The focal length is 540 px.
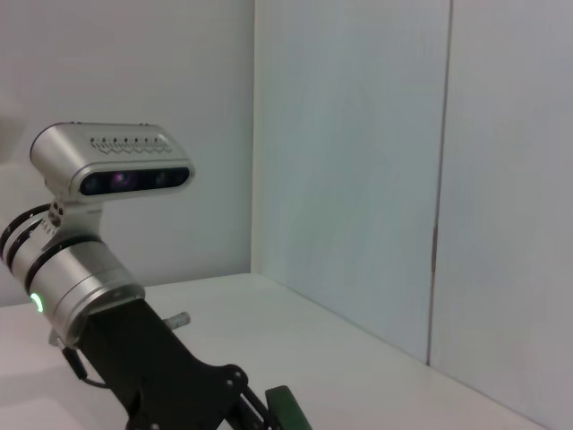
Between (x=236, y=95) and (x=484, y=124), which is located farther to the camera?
(x=236, y=95)

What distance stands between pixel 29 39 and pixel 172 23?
0.612 feet

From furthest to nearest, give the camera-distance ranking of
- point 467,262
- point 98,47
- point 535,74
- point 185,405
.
point 98,47 > point 467,262 > point 535,74 > point 185,405

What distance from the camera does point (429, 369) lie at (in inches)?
23.33

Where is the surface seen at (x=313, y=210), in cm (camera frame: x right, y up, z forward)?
(2.9, 1.0, 74.7)

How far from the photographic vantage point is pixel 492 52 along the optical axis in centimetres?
48.9

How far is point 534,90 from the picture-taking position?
460mm

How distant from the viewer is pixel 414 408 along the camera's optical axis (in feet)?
1.674

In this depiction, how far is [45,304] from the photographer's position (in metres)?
0.351

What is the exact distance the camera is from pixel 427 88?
0.558m

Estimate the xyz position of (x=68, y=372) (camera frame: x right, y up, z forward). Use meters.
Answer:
(-0.223, -0.155, 0.546)

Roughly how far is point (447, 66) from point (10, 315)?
59.0cm

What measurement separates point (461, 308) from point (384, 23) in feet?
1.038

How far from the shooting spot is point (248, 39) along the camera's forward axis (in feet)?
2.709

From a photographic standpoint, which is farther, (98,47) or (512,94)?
(98,47)

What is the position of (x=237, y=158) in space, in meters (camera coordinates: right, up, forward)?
(-0.086, 0.093, 0.853)

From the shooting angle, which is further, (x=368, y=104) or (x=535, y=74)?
(x=368, y=104)

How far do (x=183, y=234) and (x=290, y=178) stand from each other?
18.9 centimetres

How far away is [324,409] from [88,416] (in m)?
0.207

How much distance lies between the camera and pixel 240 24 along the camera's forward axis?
2.669 feet

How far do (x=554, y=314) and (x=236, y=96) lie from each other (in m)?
0.550

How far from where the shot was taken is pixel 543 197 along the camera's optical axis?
464 mm

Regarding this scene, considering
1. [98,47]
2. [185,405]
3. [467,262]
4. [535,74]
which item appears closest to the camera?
[185,405]
